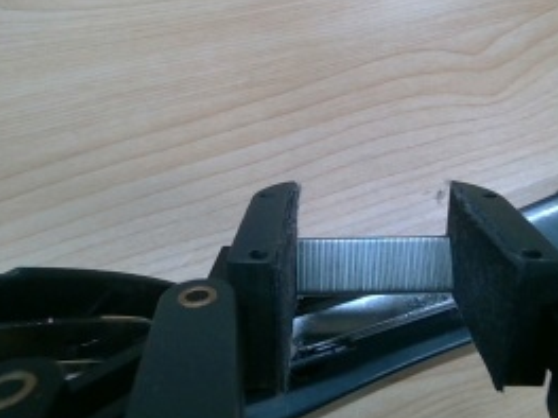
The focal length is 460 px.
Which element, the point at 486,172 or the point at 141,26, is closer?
the point at 486,172

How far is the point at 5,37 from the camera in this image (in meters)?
0.24

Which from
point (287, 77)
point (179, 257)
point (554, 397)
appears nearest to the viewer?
point (554, 397)

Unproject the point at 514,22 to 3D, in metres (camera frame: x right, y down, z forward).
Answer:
(0.121, -0.096, 0.223)

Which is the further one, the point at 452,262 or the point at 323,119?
the point at 323,119

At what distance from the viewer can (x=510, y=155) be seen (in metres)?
0.20

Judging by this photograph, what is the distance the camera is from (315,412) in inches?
6.50

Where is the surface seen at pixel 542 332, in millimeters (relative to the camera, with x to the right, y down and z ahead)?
(43, 20, 71)

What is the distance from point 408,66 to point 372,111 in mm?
32

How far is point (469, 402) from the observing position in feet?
0.53

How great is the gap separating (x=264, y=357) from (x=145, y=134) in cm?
15.9

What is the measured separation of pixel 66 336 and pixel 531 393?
155mm

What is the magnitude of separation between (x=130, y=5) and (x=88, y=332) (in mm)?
201

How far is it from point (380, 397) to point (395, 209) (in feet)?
0.24

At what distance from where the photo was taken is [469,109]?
20.6cm

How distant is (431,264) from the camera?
0.317 feet

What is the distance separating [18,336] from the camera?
0.09 m

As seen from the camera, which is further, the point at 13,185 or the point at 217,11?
the point at 217,11

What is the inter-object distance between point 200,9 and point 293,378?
0.19 m

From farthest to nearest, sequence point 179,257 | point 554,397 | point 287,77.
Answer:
point 287,77
point 179,257
point 554,397

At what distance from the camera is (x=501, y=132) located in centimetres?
20.0

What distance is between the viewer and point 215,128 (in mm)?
212

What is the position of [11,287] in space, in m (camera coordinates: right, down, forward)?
(-0.054, 0.016, 0.100)
